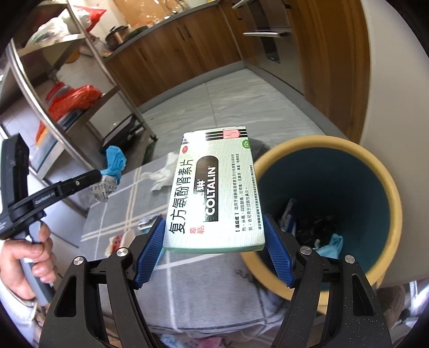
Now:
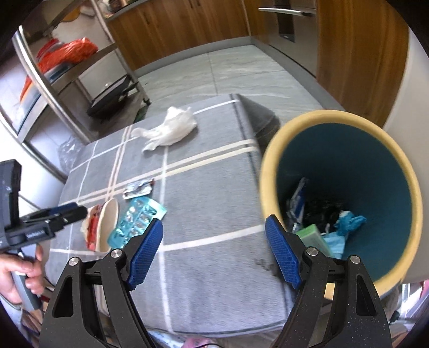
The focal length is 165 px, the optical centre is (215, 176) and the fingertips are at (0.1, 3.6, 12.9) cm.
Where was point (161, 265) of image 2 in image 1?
[168, 277]
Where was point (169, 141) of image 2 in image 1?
[171, 182]
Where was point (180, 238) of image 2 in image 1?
[182, 256]
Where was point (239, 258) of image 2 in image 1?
[224, 269]
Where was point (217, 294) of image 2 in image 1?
[208, 296]
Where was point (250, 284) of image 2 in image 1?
[232, 288]
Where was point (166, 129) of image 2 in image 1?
[168, 172]
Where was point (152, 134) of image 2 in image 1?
[158, 177]
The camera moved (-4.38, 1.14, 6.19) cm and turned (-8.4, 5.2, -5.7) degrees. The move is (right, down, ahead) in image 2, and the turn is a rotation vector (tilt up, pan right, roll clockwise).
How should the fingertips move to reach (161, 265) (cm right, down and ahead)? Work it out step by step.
Match in image 1: (168, 277)
Lens distortion: too large to triangulate
Estimated depth ~ 17.2 cm
Right of the camera ~ -6.6 cm
Down from the camera ~ 10.7 cm
Offset = (right, down, depth) - fingertips = (-6.6, 10.7, 17.2) - (0.1, 3.6, 12.9) = (-6.7, 7.1, 4.3) cm
Between the fingers? no
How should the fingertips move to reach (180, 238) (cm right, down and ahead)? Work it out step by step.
Match in image 1: (182, 256)
Lens distortion: too large to triangulate
Estimated depth ~ 18.6 cm
Right of the camera ~ -4.2 cm
Down from the camera ~ 7.4 cm
Offset = (right, down, depth) - fingertips = (-4.2, 7.4, 18.6) - (0.1, 3.6, 12.9) = (-4.3, 3.8, 5.7) cm
Between the fingers? no
